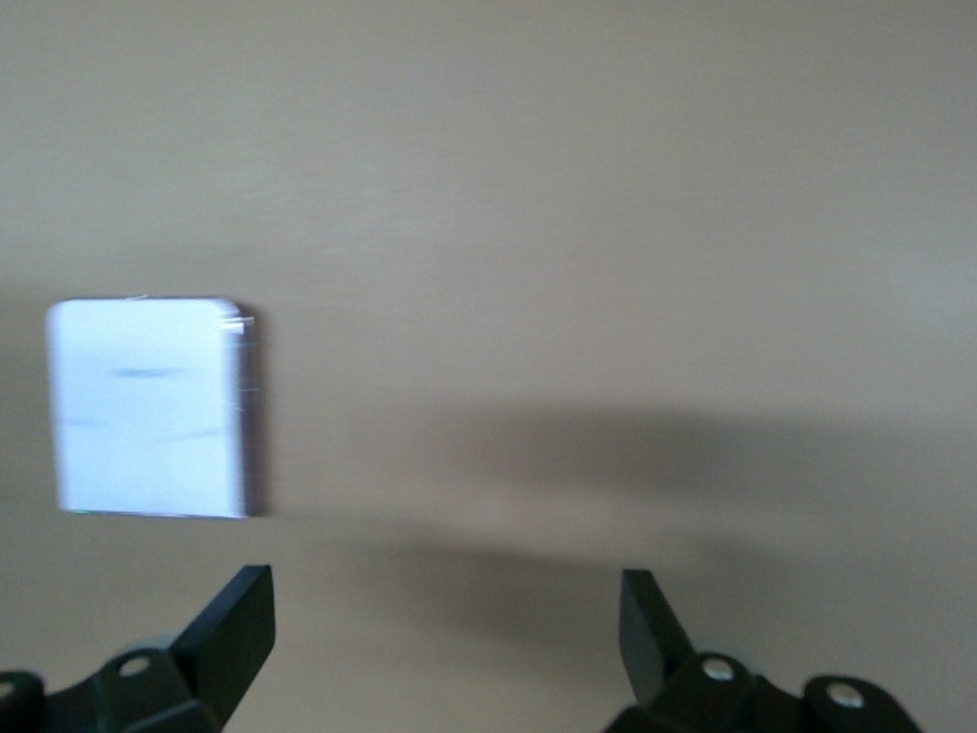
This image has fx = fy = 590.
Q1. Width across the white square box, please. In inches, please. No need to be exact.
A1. approximately 3in

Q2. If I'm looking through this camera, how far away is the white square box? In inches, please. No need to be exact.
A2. approximately 9in

